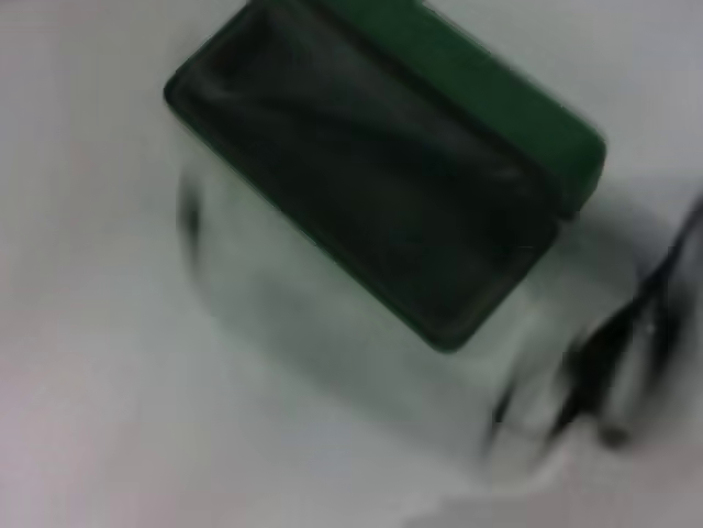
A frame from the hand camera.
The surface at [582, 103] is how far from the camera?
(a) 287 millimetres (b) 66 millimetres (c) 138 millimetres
a
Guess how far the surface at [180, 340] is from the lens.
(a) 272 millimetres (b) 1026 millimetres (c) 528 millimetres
a
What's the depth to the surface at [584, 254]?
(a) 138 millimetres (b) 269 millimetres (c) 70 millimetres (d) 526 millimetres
b
